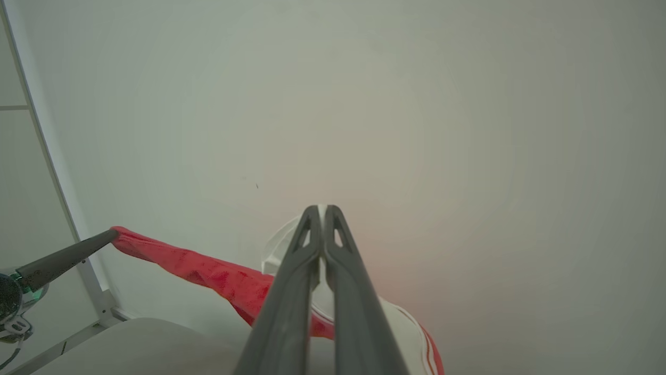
Estimate how far from the lens the surface at (185,59) is. Answer in cm.

roughly 49.5 centimetres

Kindly provide the distance between the surface at (166,55) and the surface at (37,163). Answer in cm.

roughly 71.7 centimetres

please estimate depth for the surface at (37,163)
Answer in cm.

roughly 79.8 centimetres

At what distance from the camera does the surface at (442,221) appear, in cm?

roughly 33.5 centimetres

How far is it from the surface at (303,93) over to the surface at (560,198), in cm?

roughly 34.7 centimetres

Which has the lower depth value, the surface at (560,198) or the surface at (166,55)?

the surface at (560,198)

